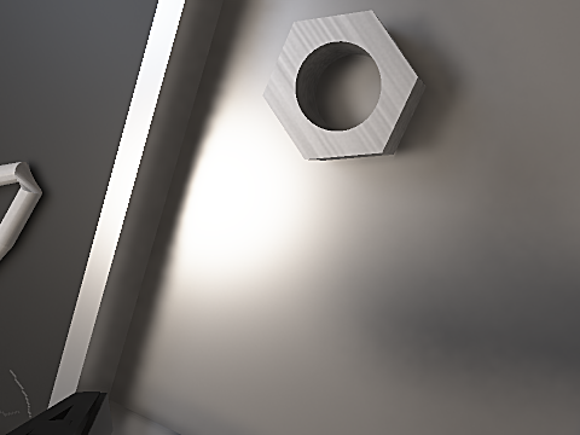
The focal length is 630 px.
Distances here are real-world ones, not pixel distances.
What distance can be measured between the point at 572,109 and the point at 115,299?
0.415ft

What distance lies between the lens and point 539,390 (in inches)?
5.93

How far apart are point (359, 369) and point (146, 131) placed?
0.082m

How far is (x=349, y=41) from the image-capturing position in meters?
0.142

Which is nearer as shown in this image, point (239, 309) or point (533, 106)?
point (533, 106)

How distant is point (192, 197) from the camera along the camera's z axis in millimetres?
177

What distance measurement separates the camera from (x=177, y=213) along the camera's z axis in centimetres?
17.9

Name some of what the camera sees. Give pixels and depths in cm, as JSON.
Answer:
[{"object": "nut", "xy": [306, 73], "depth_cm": 15.2}, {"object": "tray", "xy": [417, 250], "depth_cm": 15.8}]

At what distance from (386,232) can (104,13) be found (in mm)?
103

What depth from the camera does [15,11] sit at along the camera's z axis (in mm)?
194

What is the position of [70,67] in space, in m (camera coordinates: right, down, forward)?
(-0.065, -0.045, 0.190)

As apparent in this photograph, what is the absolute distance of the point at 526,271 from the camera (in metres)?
0.149

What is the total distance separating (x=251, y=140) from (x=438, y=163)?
1.97 inches

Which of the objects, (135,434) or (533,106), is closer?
(533,106)

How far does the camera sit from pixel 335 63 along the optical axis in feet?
0.528

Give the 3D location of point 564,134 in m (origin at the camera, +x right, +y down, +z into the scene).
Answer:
(0.065, -0.020, 0.144)

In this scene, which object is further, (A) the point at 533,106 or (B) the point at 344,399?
(B) the point at 344,399

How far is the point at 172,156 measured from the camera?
174 millimetres
